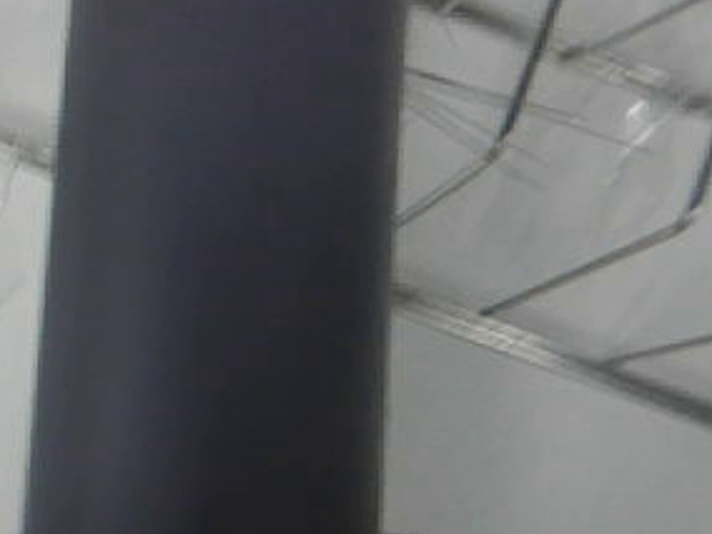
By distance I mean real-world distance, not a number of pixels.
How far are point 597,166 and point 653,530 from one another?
0.337ft

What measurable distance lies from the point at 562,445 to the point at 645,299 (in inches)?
1.93

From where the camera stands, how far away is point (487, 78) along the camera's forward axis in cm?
37.1

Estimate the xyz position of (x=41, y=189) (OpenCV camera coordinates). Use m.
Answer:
(-0.083, -0.021, 0.326)

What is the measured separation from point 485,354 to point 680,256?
6.6 centimetres

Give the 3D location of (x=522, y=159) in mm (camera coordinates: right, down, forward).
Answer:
(47, -31, 368)

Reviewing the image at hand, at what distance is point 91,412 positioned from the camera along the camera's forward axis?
95mm

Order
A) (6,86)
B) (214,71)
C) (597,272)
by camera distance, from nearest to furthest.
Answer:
(214,71) → (6,86) → (597,272)

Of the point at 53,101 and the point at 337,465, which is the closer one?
the point at 337,465

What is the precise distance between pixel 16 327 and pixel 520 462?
140 mm

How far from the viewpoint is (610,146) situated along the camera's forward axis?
0.376 m

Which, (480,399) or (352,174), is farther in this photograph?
(480,399)

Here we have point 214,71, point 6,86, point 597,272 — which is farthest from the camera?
point 597,272

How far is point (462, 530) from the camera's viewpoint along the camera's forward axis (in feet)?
1.113

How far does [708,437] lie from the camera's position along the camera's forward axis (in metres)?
0.365

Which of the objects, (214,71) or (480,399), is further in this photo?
(480,399)

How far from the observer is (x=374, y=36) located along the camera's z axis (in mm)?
105

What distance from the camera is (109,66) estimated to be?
0.100 m

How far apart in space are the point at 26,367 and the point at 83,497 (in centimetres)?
23.2

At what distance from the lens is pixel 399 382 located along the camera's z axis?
34.3 centimetres

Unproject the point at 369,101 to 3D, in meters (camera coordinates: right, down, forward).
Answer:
(0.001, -0.014, 0.104)

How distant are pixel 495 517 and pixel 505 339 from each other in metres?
0.049

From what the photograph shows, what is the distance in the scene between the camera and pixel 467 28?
1.221 ft
